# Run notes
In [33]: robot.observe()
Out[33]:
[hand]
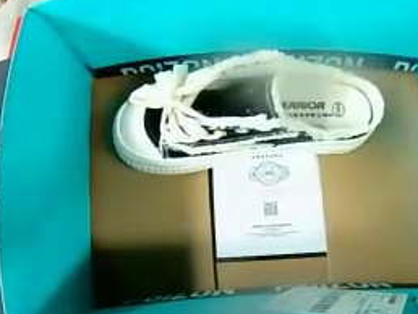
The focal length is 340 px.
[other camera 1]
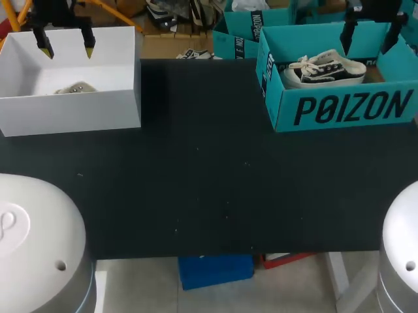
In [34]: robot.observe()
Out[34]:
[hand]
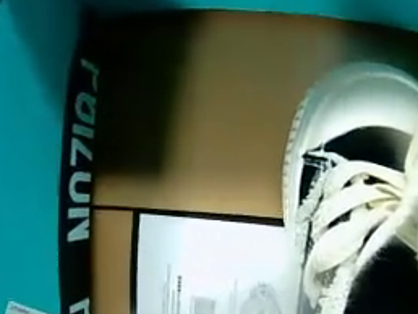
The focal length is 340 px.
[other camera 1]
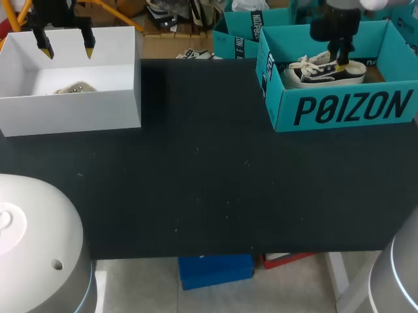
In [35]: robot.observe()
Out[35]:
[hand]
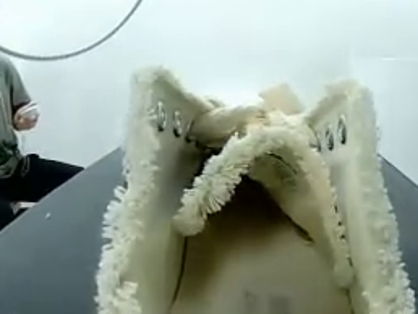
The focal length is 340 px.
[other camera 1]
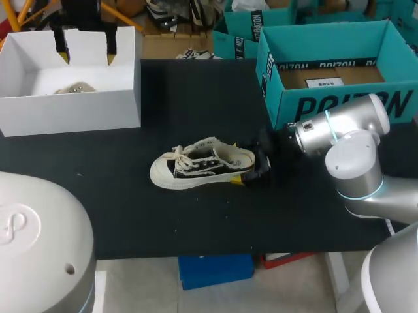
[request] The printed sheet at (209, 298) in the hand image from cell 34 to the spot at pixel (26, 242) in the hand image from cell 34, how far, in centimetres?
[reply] 11.8
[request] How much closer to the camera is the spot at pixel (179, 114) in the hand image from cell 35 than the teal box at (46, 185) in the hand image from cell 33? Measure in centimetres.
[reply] 15.0
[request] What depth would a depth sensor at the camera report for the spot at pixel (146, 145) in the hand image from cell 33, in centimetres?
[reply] 31.8
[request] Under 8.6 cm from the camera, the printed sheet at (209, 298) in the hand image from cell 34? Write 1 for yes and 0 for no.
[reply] 0
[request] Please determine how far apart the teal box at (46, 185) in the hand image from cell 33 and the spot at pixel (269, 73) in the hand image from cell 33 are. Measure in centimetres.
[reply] 21.8
